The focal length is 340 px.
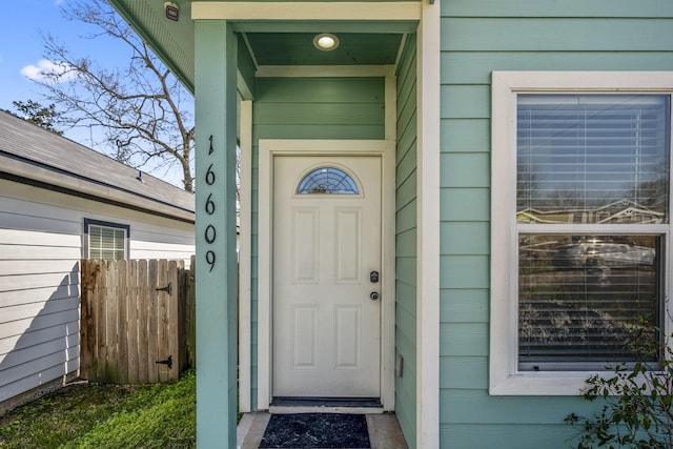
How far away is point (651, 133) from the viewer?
5.48 ft

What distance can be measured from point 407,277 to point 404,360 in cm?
56

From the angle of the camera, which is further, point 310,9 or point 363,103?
point 363,103

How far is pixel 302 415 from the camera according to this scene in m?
2.43

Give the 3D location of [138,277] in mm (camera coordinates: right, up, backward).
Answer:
(-2035, -540, -3457)

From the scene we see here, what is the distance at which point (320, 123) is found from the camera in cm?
256

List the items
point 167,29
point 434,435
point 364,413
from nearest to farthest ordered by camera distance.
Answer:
1. point 434,435
2. point 167,29
3. point 364,413

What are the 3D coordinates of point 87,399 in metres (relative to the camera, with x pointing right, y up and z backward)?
(-2.22, -1.56, -3.01)

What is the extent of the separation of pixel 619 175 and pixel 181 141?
34.2ft

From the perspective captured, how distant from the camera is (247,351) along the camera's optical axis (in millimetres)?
2502

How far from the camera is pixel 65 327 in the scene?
3.40 m

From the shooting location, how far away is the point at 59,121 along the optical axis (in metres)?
9.30

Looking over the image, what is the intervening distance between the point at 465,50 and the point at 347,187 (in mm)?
1254

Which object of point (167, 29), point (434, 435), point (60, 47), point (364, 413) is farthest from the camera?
point (60, 47)

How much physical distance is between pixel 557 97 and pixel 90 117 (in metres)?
11.0

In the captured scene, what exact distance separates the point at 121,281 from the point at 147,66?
808 cm

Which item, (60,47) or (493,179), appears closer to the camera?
(493,179)

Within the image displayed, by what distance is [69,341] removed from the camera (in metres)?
3.43

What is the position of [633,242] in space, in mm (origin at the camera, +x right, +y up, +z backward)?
(1472, -89, -1669)

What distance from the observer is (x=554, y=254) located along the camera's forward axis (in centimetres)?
167

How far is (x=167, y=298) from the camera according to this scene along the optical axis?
3.45m

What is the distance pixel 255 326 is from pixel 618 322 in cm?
220

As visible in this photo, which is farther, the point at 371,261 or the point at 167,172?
the point at 167,172
